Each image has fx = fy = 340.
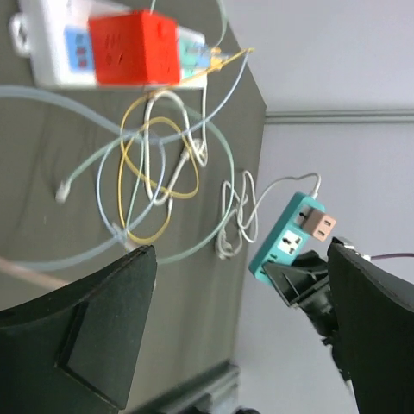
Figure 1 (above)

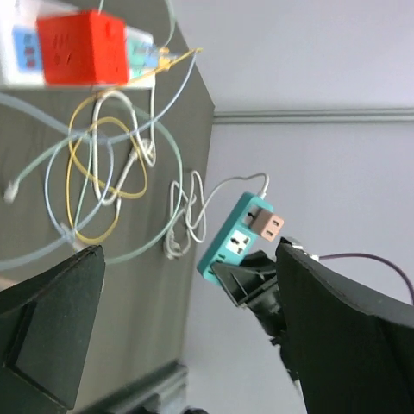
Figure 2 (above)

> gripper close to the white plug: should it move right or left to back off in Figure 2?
Right.
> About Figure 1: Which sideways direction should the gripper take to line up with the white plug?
Left.
